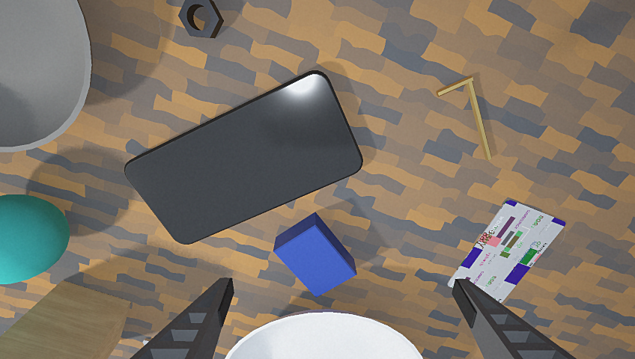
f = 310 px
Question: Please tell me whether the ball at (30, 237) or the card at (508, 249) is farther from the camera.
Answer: the card

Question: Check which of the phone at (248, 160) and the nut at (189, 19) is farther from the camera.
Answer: the phone

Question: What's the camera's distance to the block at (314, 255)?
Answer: 8.5 inches

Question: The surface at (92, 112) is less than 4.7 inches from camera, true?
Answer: no

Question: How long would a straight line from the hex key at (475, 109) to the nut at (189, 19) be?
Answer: 7.0 inches

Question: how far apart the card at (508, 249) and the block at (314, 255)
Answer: 6.0 inches

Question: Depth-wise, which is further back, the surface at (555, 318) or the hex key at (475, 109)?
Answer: the surface at (555, 318)

